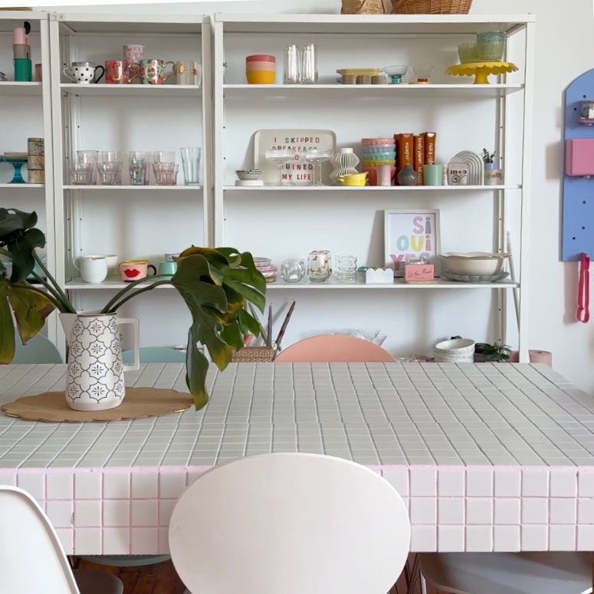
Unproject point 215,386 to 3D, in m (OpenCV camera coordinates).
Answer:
(-0.20, 0.22, 1.90)

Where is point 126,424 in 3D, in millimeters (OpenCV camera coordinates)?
(-341, 254, 1572)

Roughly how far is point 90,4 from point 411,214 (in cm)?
162

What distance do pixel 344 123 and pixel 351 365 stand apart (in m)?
1.54

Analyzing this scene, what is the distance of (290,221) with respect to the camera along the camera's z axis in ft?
11.2

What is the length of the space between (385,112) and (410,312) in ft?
2.86

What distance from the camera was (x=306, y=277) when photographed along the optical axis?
10.9ft

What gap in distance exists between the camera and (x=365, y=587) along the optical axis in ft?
3.83

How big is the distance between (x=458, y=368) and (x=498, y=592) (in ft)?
2.34

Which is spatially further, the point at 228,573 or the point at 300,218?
the point at 300,218

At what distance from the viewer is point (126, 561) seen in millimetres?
1833

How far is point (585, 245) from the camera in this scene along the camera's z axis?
3.40m

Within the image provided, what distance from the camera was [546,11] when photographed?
10.9 feet

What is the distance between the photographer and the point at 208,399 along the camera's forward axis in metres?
1.61

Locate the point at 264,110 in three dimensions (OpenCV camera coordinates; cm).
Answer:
(-14, -79, 335)

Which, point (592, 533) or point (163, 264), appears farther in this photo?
point (163, 264)

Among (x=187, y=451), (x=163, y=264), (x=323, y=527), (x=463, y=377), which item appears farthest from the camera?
(x=163, y=264)

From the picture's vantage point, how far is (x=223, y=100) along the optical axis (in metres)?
3.19

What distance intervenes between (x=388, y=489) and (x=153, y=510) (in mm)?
413

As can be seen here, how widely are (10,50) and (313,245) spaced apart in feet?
4.95

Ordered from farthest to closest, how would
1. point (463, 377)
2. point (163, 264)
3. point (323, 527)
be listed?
point (163, 264) > point (463, 377) > point (323, 527)

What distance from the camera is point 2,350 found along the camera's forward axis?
5.17 ft

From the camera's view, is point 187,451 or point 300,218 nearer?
point 187,451
